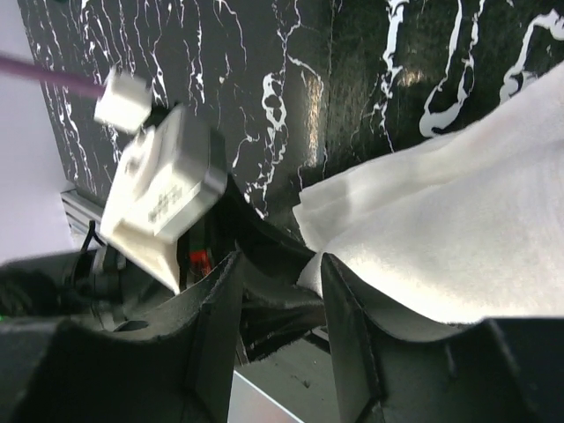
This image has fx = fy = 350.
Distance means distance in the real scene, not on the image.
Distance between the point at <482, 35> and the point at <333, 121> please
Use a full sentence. A string stretched from the point at <482, 35> to the point at <333, 121> would measure 101mm.
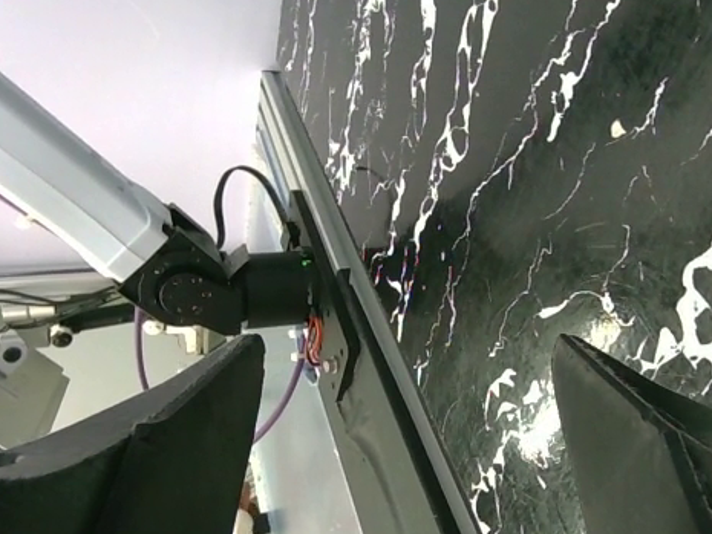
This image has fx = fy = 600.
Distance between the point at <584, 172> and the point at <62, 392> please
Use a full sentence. A string stretched from the point at <584, 172> to the point at <62, 392> would measure 1098mm.
